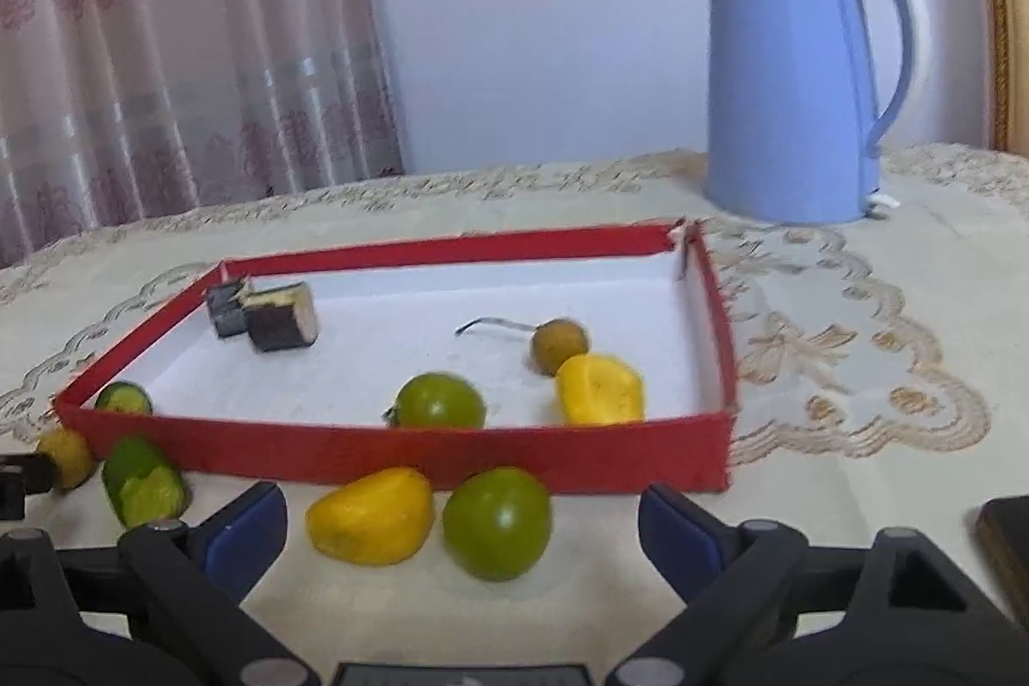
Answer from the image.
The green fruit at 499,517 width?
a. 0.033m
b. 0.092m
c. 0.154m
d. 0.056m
a. 0.033m
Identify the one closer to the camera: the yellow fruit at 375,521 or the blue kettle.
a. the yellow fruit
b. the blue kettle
a. the yellow fruit
